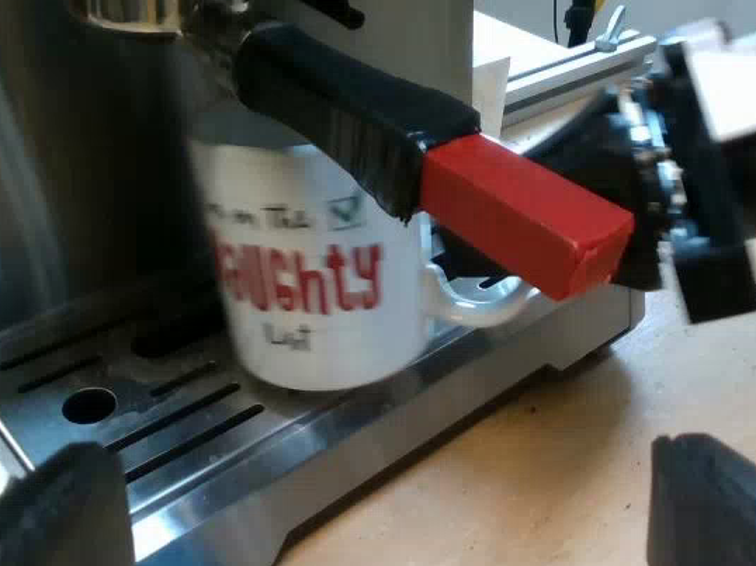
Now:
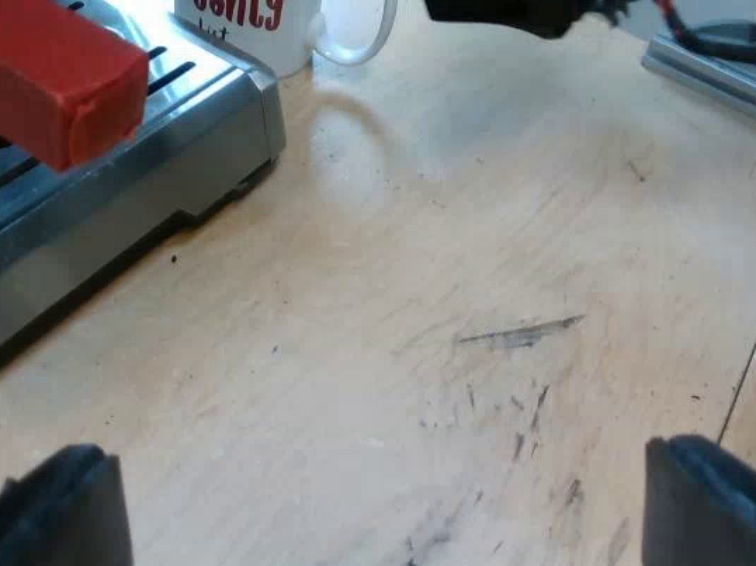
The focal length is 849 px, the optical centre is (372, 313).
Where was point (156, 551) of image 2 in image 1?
out of view
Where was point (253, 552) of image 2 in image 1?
out of view
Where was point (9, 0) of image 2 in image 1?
[529, 175]
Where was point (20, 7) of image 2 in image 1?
[538, 180]
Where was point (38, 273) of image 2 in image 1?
[431, 403]
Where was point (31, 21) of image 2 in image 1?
[547, 190]
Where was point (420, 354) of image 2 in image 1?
out of view
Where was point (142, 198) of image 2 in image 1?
[518, 350]
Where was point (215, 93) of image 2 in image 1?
hidden
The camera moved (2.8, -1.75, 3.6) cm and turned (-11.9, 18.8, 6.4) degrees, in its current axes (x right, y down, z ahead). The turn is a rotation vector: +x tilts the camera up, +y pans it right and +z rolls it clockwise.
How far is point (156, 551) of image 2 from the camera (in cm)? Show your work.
In image 1: out of view, so can't triangulate
Depth by eye: about 28.3 cm
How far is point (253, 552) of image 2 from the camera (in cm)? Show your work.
In image 1: out of view, so can't triangulate
Depth by eye: about 29.0 cm
